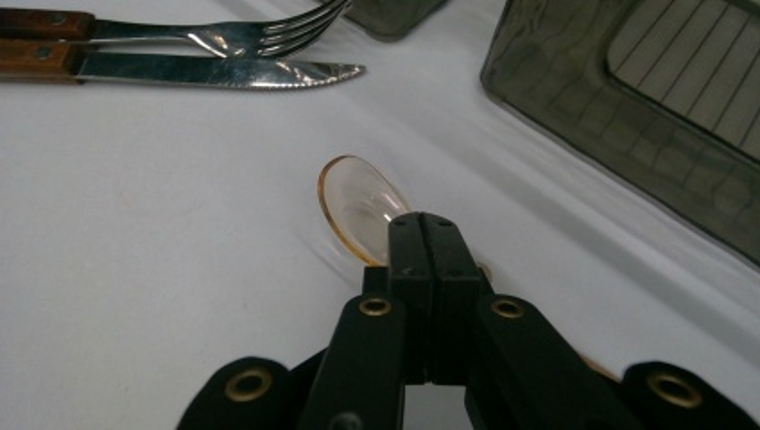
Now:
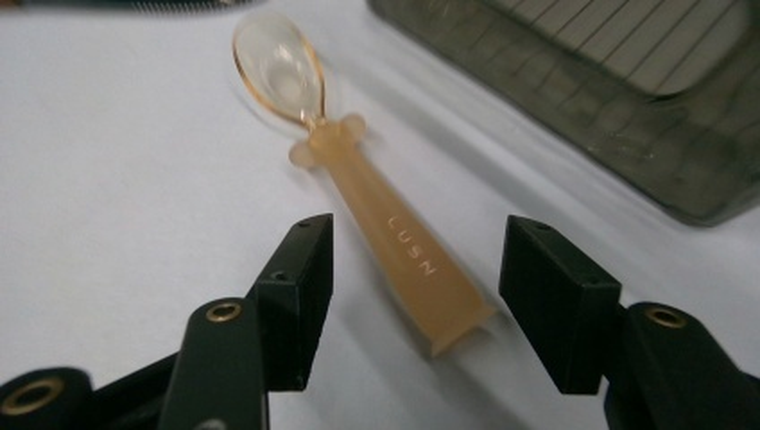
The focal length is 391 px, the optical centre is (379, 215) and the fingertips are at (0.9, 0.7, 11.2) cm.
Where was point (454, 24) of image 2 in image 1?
[607, 125]
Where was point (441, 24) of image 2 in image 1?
[584, 123]
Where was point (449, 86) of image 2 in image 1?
[585, 183]
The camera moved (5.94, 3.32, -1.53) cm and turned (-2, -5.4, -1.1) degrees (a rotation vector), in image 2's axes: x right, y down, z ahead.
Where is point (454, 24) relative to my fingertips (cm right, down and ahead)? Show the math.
Same point in image 1: (607, 125)
Lens distortion: small
With the camera's turn undone = (607, 125) rotated by (2, 5.4, 1.1) degrees = (664, 109)
Parallax in x = 664 − 454 = 210 px
Pixels from centre = 664 − 379 = 285 px
Depth = (focal length × move right − pixels from centre × move ahead) ÷ parallax = (391 × 5.94 − 285 × (-1.53)) ÷ 210 = (2322.54 − (-436.05)) ÷ 210 = 2758.59 ÷ 210 = 13.1 cm
Right of the camera = (x − centre x) × depth ÷ focal length = (454 − 379) × 13.1 ÷ 391 = 2.5 cm
Down from the camera = (y − centre y) × depth ÷ focal length = (24 − 215) × 13.1 ÷ 391 = -6.4 cm
Offset = (right, down, depth) − fingertips = (2.5, -6.4, 13.1) − (0.9, 0.7, 11.2) = (1.6, -7.1, 1.9) cm
Between the fingers? no
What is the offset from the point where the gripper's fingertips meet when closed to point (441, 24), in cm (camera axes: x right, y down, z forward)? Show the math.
Same point in image 1: (584, 123)
Lens distortion: small
With the camera's turn undone = (584, 123) rotated by (2, 5.4, 1.1) degrees = (638, 107)
Parallax in x = 638 − 441 = 197 px
Pixels from centre = 638 − 379 = 259 px
Depth = (focal length × move right − pixels from centre × move ahead) ÷ parallax = (391 × 5.94 − 259 × (-1.53)) ÷ 197 = (2322.54 − (-396.27)) ÷ 197 = 2718.81 ÷ 197 = 13.8 cm
Right of the camera = (x − centre x) × depth ÷ focal length = (441 − 379) × 13.8 ÷ 391 = 2.2 cm
Down from the camera = (y − centre y) × depth ÷ focal length = (24 − 215) × 13.8 ÷ 391 = -6.7 cm
Offset = (right, down, depth) − fingertips = (2.2, -6.7, 13.8) − (0.9, 0.7, 11.2) = (1.3, -7.4, 2.6) cm
Between the fingers? no
